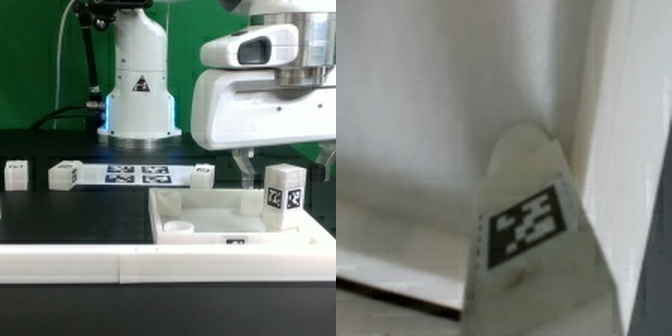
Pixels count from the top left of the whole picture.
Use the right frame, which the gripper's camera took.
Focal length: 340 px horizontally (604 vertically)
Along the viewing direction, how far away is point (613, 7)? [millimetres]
113 millimetres
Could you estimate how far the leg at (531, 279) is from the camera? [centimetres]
7.0 centimetres
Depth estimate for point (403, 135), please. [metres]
0.145 metres
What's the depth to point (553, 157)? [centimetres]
11.2 centimetres
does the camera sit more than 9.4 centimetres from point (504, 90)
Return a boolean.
true
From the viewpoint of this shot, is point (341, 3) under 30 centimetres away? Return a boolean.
true
